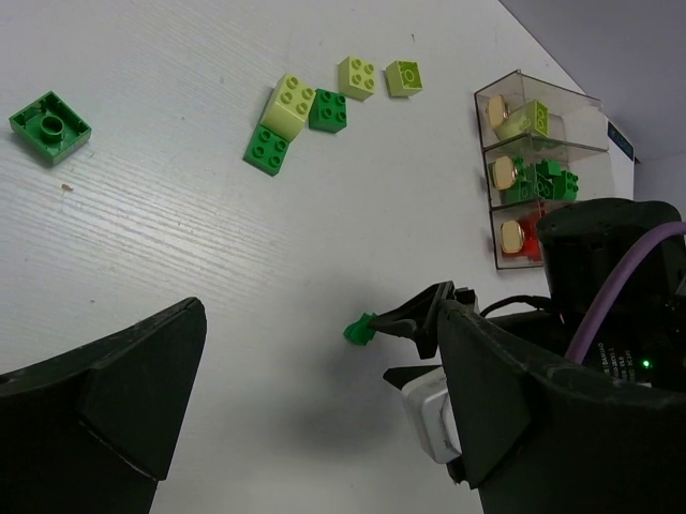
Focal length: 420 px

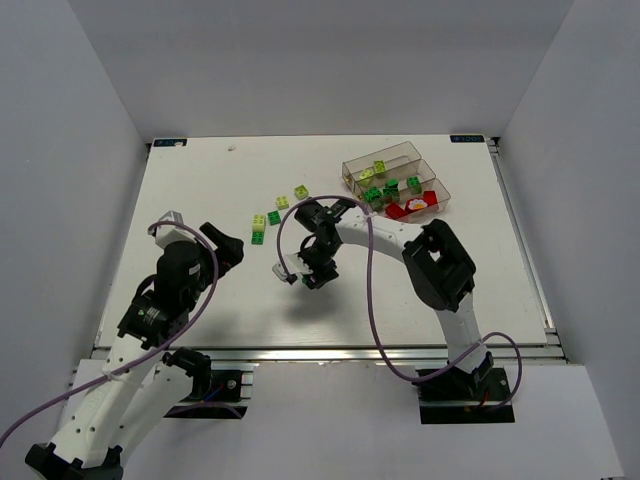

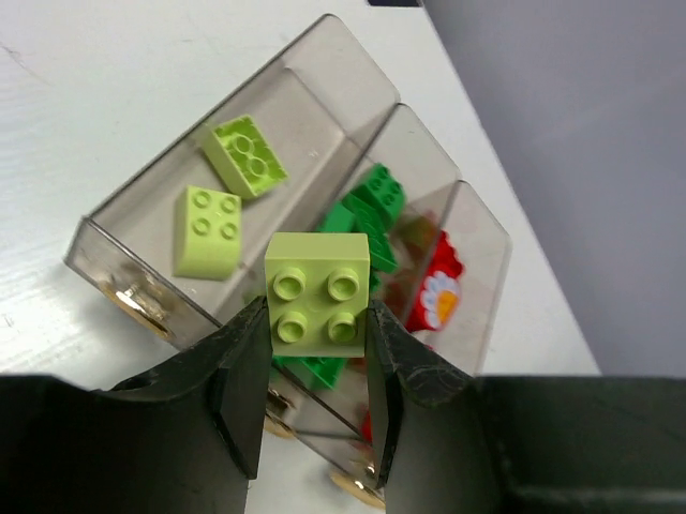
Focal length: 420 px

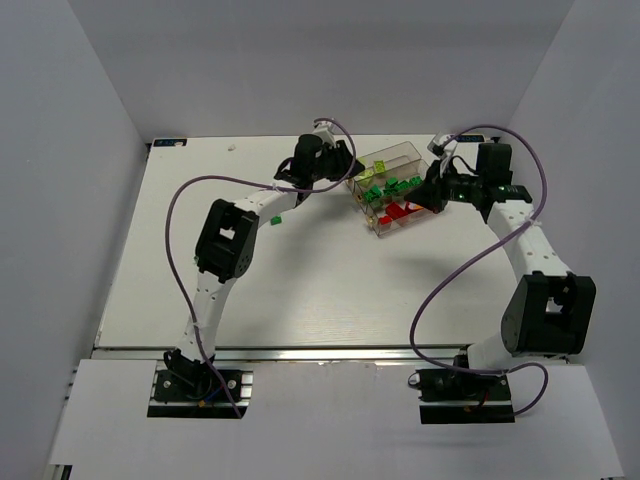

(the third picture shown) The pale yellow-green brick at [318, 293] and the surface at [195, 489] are 7.2 cm apart.
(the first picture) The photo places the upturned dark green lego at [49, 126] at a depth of 27.4 cm.
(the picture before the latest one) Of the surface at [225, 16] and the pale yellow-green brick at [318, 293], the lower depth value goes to the pale yellow-green brick at [318, 293].
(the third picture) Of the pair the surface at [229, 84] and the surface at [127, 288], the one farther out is the surface at [229, 84].
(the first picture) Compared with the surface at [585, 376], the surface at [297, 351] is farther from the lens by 29.2 cm.
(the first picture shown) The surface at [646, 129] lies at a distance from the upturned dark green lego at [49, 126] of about 94.3 cm.
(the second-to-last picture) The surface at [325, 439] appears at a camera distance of 24.1 cm.
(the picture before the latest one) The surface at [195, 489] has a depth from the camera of 6.9 cm.
